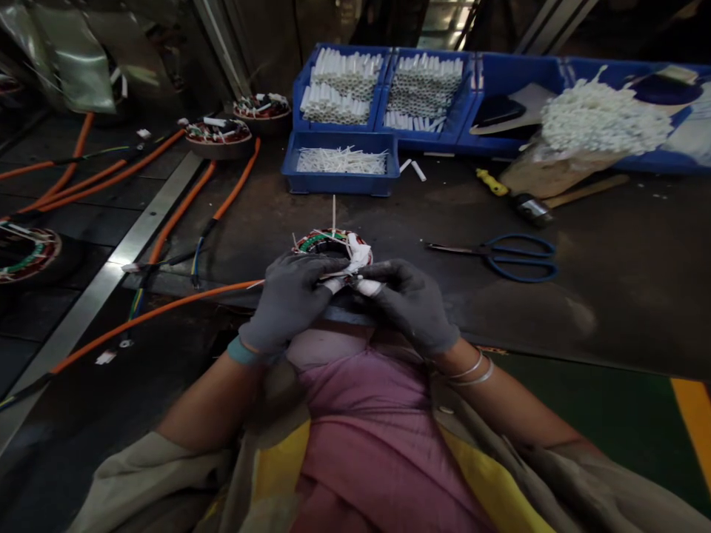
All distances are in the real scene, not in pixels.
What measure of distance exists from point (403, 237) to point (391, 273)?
0.540ft

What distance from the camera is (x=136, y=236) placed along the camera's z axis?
1.241 feet

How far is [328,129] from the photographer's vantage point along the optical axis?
16.98 inches

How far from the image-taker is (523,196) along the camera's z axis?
0.43 meters

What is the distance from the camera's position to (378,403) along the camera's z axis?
308mm

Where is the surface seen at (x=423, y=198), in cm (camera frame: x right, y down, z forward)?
(12.5, -16.9, 44.4)

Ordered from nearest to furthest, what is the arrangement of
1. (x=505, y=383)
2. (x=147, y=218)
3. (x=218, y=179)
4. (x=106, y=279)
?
1. (x=505, y=383)
2. (x=106, y=279)
3. (x=147, y=218)
4. (x=218, y=179)

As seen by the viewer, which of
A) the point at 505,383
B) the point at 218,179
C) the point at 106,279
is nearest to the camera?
the point at 505,383

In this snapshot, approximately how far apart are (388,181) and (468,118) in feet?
0.66

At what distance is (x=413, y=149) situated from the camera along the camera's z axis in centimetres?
48.7

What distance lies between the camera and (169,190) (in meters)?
0.41

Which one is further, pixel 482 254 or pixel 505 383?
pixel 482 254

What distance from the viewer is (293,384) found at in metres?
0.35

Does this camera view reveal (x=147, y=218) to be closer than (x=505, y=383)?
No

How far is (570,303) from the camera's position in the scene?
1.247 feet

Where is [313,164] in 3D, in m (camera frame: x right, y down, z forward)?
(-0.082, -0.259, 0.435)

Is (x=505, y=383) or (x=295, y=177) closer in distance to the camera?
(x=505, y=383)

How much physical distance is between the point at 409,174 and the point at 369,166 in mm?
83

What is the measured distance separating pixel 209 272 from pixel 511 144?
631 millimetres

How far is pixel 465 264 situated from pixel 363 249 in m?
0.18

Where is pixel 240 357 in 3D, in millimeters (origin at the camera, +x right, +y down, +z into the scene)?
(-117, 122, 227)

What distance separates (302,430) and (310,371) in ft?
0.60

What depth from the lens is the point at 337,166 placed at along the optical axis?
424 mm
